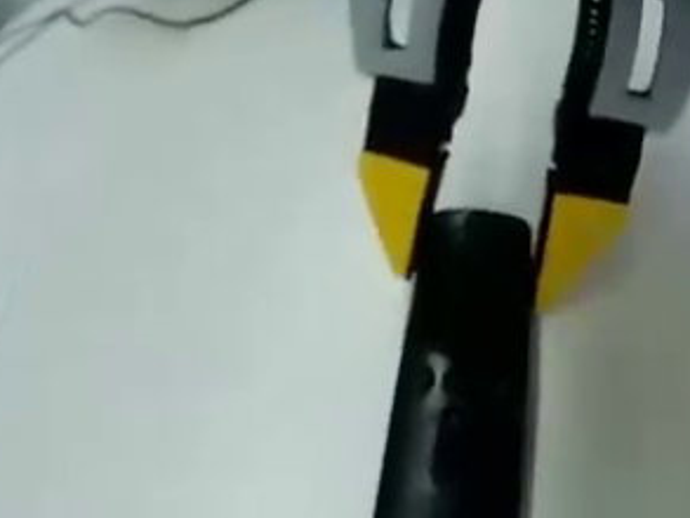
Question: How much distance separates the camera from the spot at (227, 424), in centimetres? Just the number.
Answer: 16.0

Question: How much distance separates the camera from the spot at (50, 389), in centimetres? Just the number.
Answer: 18.3

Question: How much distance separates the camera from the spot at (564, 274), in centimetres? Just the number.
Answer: 13.1

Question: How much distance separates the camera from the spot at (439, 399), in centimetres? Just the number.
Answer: 11.8

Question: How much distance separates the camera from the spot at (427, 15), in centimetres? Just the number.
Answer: 10.6

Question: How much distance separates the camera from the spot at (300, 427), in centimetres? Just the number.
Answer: 15.5

